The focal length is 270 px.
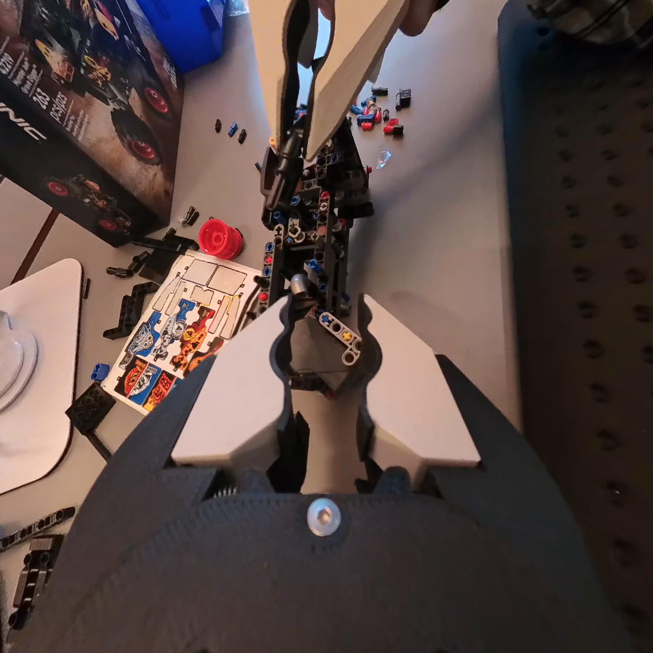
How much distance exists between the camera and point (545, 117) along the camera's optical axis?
19.2 cm

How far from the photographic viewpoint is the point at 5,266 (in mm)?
340

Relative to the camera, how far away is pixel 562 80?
0.652 ft

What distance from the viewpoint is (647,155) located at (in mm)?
165

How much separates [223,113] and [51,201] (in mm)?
209

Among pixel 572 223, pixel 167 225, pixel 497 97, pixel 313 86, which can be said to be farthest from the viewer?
pixel 167 225

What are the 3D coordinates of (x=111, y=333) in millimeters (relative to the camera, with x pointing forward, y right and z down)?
(245, -192, 7)

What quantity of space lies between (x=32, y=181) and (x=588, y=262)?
1.303 ft

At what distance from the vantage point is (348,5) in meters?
0.097

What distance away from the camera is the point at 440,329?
18.2cm

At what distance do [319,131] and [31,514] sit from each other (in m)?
0.335

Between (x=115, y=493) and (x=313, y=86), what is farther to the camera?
(x=313, y=86)

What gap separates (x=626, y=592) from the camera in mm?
109

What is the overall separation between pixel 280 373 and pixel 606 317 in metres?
0.169

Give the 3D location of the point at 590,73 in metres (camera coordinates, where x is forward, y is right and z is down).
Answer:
(0.194, 0.187, -0.179)

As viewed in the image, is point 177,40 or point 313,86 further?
point 177,40

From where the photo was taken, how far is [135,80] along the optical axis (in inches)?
11.07
